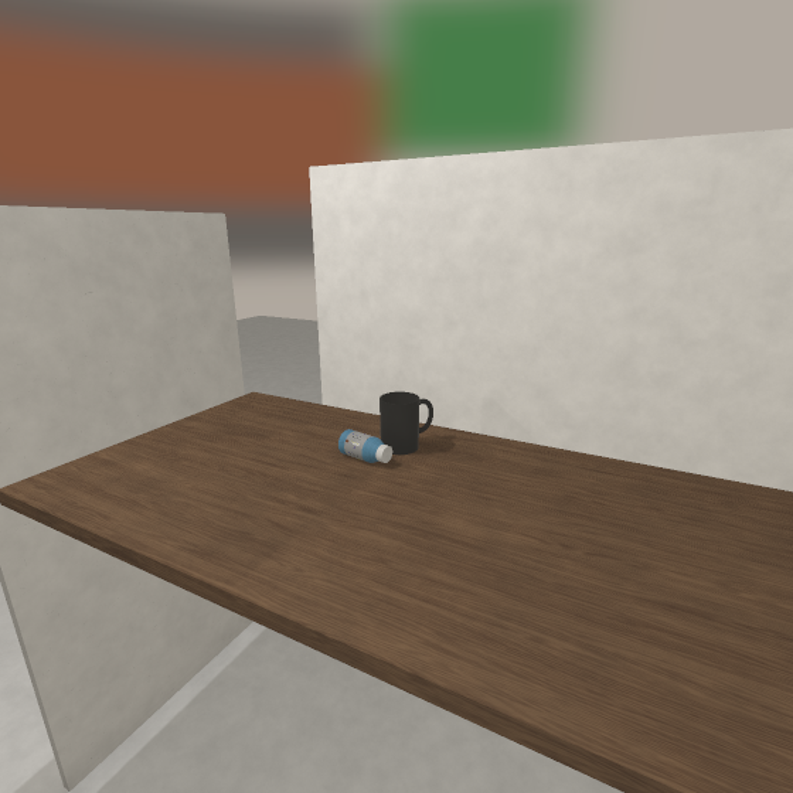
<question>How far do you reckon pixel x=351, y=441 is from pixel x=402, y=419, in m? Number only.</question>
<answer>0.10</answer>
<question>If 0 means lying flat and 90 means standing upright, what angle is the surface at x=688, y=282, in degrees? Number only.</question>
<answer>90</answer>
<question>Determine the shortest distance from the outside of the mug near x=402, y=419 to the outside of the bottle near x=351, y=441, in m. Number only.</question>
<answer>0.02</answer>
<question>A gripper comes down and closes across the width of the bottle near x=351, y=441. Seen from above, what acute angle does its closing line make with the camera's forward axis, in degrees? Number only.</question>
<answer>37</answer>
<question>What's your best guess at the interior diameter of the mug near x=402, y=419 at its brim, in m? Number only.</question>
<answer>0.07</answer>
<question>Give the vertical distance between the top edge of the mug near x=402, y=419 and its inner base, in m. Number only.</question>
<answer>0.09</answer>
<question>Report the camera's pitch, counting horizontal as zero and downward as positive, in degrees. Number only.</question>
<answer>18</answer>
